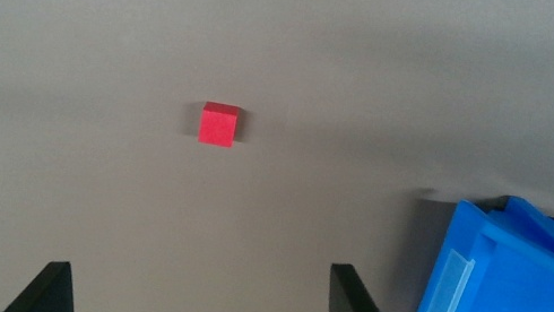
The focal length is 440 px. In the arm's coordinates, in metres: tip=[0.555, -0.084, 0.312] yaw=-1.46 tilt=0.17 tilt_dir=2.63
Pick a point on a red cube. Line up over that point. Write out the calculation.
Red cube: pixel (221, 124)
Where the gripper would land: (249, 116)
Error right in the image: about -0.026 m
Error up in the image: about -0.002 m
Image right, in the arm's axes = (cos(yaw), sin(yaw)) = (cos(-1.46), sin(-1.46)) = (0.111, -0.994)
Image up, in the arm's axes = (-sin(yaw), cos(yaw)) = (0.994, 0.111)
Move = error right * image right + error up * image up = -0.026 * (0.111, -0.994) + (-0.002) * (0.994, 0.111) = (-0.005, 0.026) m
Target = tip + move = (0.555, -0.084) + (-0.005, 0.026) = (0.550, -0.058) m
Length of the move = sqrt((-0.005)^2 + 0.026^2) = 0.026 m
Lined up before moving (within 0.02 m)? 0.026 >= 0.02, so no
